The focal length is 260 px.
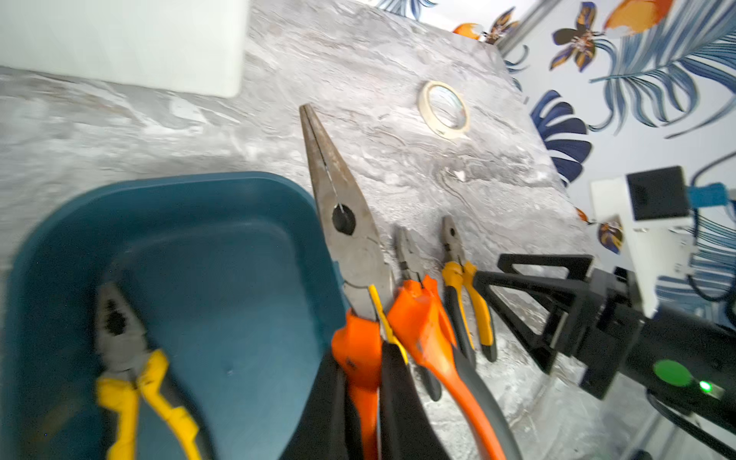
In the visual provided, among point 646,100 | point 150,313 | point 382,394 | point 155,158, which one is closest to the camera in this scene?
point 382,394

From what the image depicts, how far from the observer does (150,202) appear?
169 mm

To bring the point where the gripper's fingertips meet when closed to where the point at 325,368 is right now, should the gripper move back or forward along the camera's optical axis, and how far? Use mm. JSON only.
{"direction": "back", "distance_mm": 22}

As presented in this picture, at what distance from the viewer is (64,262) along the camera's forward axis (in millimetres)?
140

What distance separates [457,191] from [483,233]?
0.222ft

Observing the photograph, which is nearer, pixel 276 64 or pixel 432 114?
pixel 276 64

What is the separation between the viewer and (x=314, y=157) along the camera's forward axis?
0.306 feet

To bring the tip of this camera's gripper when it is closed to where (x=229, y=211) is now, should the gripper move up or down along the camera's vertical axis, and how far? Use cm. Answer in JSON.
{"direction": "up", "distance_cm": 5.4}

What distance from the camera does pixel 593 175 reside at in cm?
53.7

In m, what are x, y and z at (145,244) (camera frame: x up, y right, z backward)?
(-0.021, -0.164, -0.194)

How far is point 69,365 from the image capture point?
142 mm

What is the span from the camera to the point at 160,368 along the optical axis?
6.58 inches

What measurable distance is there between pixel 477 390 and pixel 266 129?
0.277m

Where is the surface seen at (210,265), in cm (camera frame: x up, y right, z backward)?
(-3.8, -12.4, -21.0)

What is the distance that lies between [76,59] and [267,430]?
30.0 centimetres

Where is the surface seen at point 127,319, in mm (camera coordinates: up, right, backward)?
(-63, -154, -168)

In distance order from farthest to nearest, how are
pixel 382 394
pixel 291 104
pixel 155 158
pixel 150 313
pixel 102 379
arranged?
pixel 291 104 > pixel 155 158 > pixel 150 313 > pixel 102 379 > pixel 382 394

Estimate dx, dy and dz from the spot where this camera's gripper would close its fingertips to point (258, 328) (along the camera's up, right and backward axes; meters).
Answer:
(-0.036, -0.085, -0.115)

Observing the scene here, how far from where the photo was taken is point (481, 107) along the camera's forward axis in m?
0.486

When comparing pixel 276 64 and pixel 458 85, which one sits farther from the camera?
pixel 458 85

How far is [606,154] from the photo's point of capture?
1.693 ft

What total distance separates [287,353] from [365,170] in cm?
20.1

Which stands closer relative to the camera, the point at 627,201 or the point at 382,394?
the point at 382,394

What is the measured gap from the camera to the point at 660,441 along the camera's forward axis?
0.385m

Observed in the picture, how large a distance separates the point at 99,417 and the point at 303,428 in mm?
192

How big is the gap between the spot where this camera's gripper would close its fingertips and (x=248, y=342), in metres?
0.148

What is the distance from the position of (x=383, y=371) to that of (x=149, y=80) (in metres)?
0.289
